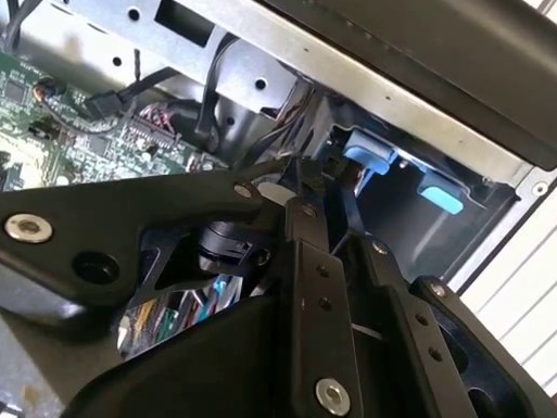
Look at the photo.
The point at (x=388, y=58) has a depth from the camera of 12.4 centimetres.
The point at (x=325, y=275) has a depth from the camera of 9.2 centimetres.
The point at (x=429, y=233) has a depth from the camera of 19.6 centimetres.
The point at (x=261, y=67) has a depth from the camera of 19.5 centimetres.
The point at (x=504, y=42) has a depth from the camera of 11.9 centimetres.
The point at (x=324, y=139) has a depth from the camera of 15.2 centimetres.
